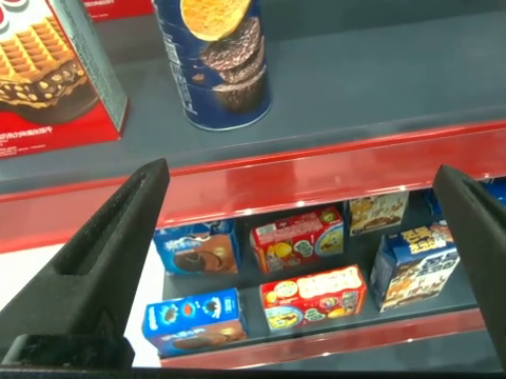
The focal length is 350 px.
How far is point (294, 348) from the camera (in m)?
0.507
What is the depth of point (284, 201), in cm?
23.0
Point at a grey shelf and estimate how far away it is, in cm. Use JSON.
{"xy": [412, 78], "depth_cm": 25.2}
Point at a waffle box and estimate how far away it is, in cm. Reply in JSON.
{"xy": [22, 78], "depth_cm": 19.6}
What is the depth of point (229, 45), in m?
0.192
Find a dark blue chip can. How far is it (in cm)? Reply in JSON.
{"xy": [217, 63], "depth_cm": 19.7}
